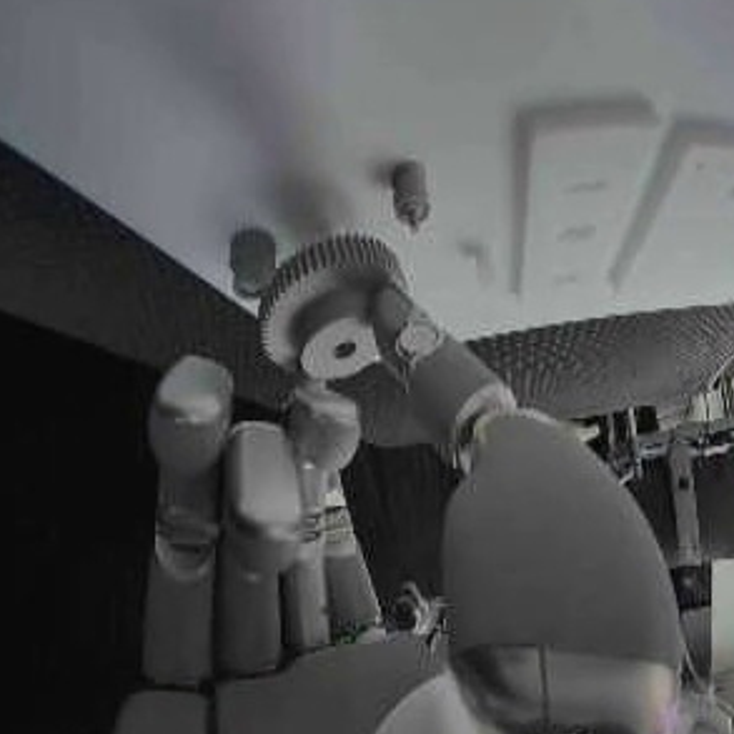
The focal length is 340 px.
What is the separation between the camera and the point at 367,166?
12.1 cm

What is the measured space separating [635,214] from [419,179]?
0.344 feet

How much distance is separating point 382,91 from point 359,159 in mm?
25

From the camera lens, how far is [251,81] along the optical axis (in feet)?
0.29

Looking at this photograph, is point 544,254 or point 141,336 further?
point 141,336

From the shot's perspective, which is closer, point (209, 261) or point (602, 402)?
point (209, 261)

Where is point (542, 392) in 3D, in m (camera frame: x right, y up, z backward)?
(0.232, -0.021, -0.413)

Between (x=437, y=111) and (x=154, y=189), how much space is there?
0.345 feet

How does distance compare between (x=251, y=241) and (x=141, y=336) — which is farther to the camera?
(x=141, y=336)

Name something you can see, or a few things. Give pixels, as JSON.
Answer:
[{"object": "small gear", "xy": [334, 306]}]

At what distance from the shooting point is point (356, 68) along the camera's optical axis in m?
0.09

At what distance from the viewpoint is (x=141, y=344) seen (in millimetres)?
222

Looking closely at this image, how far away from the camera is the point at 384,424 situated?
0.51 metres

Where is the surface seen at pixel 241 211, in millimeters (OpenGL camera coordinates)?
(-52, 53, -134)

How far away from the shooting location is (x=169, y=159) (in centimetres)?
10.4

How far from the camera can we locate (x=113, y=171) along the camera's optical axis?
101 millimetres

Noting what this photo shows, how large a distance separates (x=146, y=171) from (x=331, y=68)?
7.3 centimetres

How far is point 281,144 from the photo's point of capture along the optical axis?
0.11m
